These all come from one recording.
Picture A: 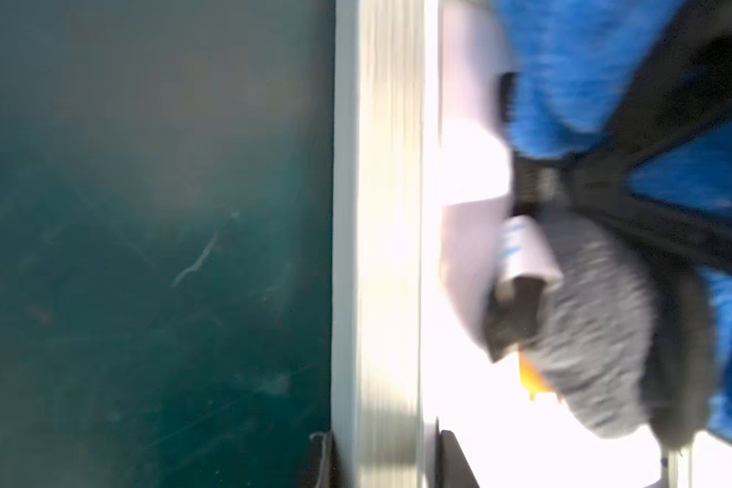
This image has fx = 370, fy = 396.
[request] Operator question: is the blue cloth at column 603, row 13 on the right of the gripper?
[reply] Yes.
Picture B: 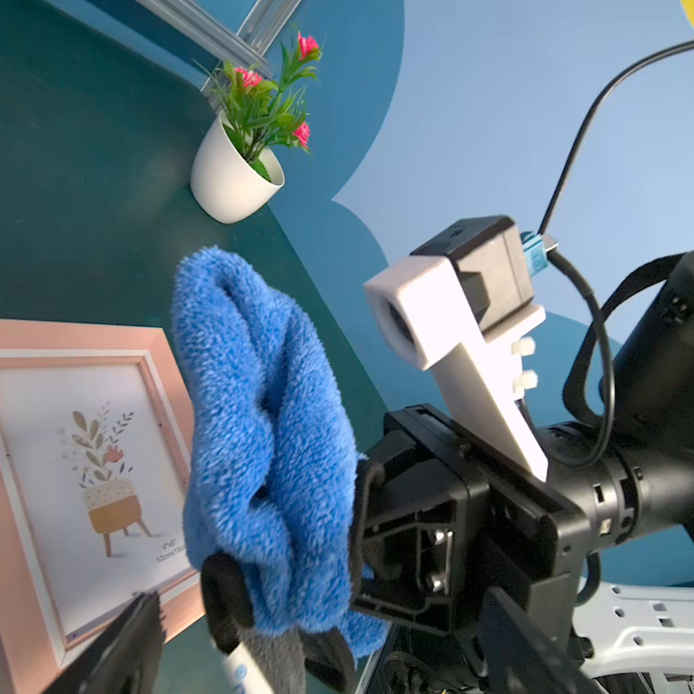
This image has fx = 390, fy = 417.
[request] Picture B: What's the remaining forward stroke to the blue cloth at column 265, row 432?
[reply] Roughly 2.5 cm.
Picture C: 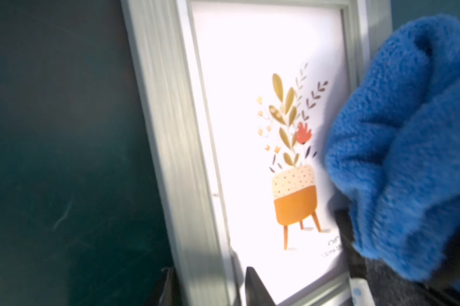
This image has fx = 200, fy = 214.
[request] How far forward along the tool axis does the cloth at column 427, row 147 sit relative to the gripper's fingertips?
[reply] Approx. 1.4 cm.
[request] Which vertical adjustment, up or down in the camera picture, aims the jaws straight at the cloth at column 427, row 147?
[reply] Camera frame says up.
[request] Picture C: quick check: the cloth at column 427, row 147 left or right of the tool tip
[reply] Right, as far as I can tell.
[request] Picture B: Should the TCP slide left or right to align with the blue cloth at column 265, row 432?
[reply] Left for the blue cloth at column 265, row 432.
